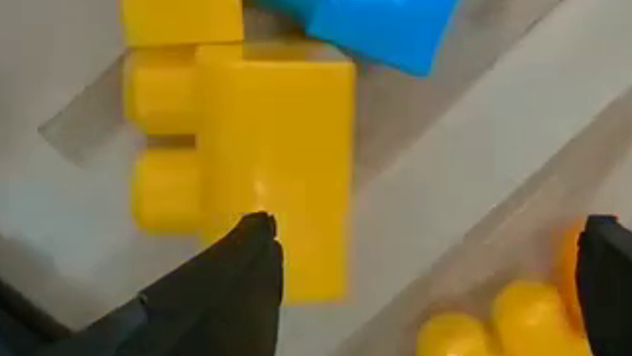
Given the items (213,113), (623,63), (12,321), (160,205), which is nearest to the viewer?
(213,113)

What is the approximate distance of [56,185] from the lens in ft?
0.695

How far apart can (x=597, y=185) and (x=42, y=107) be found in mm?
202

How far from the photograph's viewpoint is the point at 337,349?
250 millimetres

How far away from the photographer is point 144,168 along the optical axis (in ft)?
0.613

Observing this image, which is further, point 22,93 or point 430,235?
point 430,235

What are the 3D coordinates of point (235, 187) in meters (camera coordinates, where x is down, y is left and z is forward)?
(0.002, 0.020, 0.161)

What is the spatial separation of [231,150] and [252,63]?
2.2 cm

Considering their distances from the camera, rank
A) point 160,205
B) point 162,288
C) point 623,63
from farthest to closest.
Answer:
point 623,63 → point 160,205 → point 162,288

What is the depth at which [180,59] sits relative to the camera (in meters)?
0.176

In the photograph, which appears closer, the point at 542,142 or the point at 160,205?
the point at 160,205

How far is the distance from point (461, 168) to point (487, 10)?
58mm

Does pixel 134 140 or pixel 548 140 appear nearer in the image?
pixel 134 140

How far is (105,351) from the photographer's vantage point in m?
0.065

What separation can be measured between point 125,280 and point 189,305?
6.37 inches

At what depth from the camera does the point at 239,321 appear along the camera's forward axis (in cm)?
8.2

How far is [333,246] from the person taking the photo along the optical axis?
0.545 feet

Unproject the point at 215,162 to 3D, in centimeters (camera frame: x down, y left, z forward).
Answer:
(-0.4, 2.5, 16.3)

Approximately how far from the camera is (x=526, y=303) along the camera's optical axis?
0.233 m

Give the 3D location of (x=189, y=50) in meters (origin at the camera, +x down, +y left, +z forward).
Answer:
(-0.035, 0.034, 0.176)

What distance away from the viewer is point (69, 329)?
229 mm

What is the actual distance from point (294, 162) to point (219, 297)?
84 millimetres
